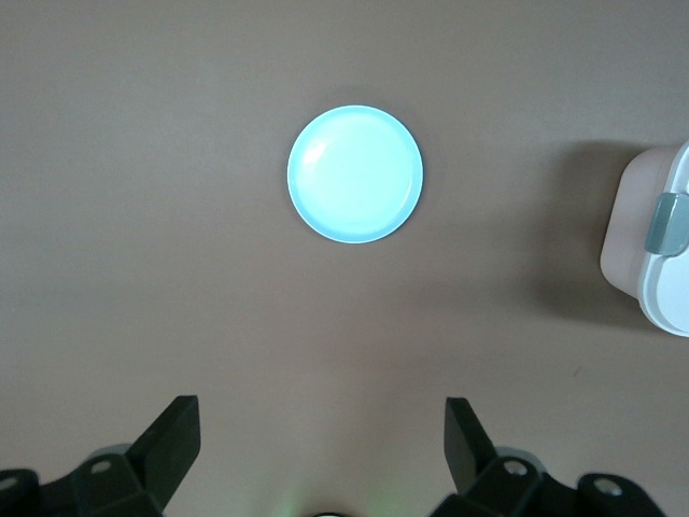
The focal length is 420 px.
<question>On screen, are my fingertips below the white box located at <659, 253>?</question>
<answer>Yes.</answer>
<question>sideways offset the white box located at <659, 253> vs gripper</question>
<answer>For the fingers to line up with the white box located at <659, 253>, the hand should shift 34 centimeters to the right.</answer>
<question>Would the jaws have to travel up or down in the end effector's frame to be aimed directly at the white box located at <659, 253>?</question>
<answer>In the gripper's own frame, the vertical direction toward the white box located at <659, 253> is up.</answer>
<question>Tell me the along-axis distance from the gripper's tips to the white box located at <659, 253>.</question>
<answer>The forward distance from the fingertips along the approach axis to the white box located at <659, 253> is 28 centimeters.</answer>
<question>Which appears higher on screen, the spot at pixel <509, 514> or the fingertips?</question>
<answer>In the photo, the fingertips appear higher than the spot at pixel <509, 514>.</answer>
